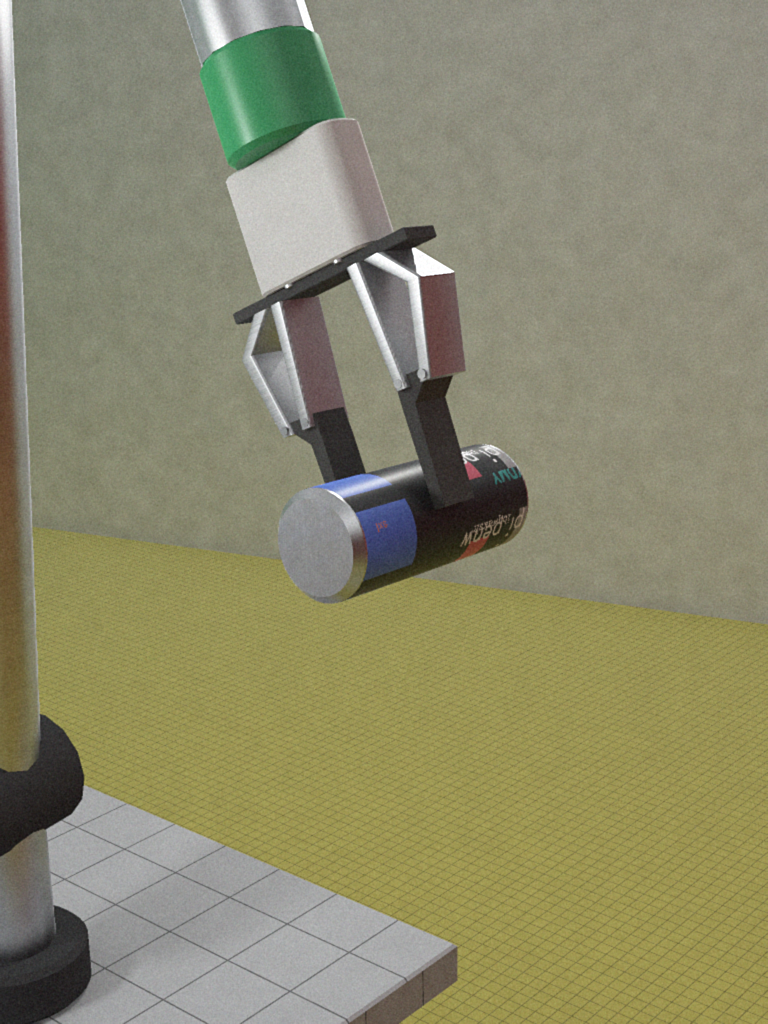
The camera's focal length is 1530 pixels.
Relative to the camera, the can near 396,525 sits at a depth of 2.2 feet.
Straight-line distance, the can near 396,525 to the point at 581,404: 11.4 feet.
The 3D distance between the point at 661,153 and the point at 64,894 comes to 10.3 feet.
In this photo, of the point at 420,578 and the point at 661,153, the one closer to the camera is the point at 661,153.
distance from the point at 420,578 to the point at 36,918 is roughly 11.6 feet
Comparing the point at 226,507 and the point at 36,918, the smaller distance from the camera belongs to the point at 36,918.
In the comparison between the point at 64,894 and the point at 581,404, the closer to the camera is the point at 64,894.
